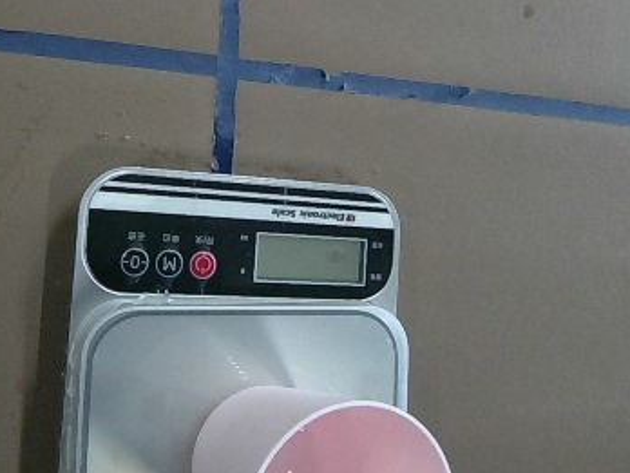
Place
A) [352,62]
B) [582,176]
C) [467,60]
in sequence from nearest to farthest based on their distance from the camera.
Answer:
[352,62] < [467,60] < [582,176]

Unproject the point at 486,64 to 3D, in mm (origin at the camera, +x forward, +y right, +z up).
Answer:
(438, 89, 90)

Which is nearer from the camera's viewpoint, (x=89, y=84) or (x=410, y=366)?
(x=89, y=84)

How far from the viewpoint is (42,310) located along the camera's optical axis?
34.6 centimetres

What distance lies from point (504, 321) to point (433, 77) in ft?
0.432

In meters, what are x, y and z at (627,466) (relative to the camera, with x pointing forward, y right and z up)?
(0.486, 0.171, -0.126)

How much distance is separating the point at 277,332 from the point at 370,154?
0.343 ft

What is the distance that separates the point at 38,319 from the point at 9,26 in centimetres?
12.2

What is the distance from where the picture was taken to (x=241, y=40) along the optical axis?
379 millimetres

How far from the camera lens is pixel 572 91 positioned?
0.463 m

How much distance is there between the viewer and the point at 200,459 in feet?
1.071

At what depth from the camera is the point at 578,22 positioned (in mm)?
463

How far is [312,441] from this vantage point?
1.024 ft

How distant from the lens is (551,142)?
1.501 feet

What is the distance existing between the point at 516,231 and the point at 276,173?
14.0 cm

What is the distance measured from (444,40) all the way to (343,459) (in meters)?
0.220

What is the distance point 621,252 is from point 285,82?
221 millimetres

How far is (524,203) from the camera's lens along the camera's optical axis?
17.75 inches

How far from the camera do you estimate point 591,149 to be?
1.541 ft

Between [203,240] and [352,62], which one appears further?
[352,62]

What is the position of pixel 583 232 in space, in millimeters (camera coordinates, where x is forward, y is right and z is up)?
(469, 146, 3)

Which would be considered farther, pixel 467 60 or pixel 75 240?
pixel 467 60

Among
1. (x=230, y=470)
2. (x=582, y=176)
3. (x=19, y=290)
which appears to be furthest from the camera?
(x=582, y=176)
